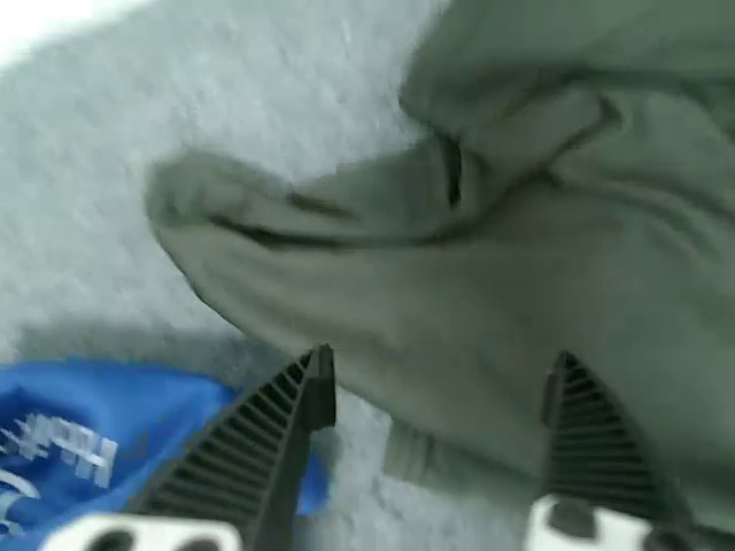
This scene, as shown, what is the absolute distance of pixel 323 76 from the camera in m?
0.26

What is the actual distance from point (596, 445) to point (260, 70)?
242 millimetres

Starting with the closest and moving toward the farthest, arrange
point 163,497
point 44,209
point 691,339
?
1. point 163,497
2. point 691,339
3. point 44,209

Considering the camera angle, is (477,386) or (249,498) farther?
(477,386)

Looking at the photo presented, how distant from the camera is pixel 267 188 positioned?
26.2 cm

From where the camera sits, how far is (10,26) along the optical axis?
281 mm

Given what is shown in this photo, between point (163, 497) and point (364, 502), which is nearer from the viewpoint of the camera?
point (163, 497)

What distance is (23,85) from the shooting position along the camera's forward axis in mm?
287

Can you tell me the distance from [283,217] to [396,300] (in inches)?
2.71

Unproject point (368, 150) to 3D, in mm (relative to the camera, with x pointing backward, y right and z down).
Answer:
(-257, 1, -61)

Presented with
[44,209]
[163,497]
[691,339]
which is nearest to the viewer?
[163,497]

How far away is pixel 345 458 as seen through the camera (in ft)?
0.81

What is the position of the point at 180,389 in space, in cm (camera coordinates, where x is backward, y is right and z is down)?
(-22.1, -7.9, 4.9)

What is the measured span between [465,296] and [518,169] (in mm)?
64

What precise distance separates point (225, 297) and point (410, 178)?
0.11m

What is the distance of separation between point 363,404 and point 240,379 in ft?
0.20

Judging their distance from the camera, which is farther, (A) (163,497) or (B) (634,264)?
(B) (634,264)

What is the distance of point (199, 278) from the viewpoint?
0.26 m

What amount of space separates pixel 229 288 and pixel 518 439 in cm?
15.2

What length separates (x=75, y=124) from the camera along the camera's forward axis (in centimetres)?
28.1

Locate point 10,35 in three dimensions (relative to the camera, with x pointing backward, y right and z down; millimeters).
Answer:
(-284, -196, -133)

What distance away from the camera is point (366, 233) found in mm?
249

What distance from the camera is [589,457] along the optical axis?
9.1cm
